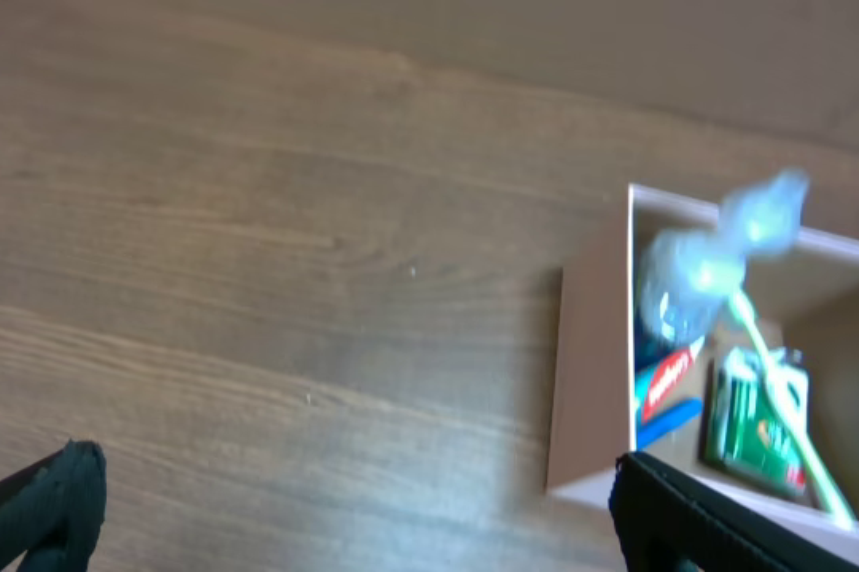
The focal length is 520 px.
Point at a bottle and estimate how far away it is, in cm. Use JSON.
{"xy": [691, 272], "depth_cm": 28.5}
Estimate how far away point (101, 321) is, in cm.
37.1
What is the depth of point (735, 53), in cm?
48.3
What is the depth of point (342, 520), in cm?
32.2
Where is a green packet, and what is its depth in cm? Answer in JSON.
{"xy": [751, 447], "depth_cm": 34.0}
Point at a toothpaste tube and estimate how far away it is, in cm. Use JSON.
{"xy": [656, 380], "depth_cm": 36.4}
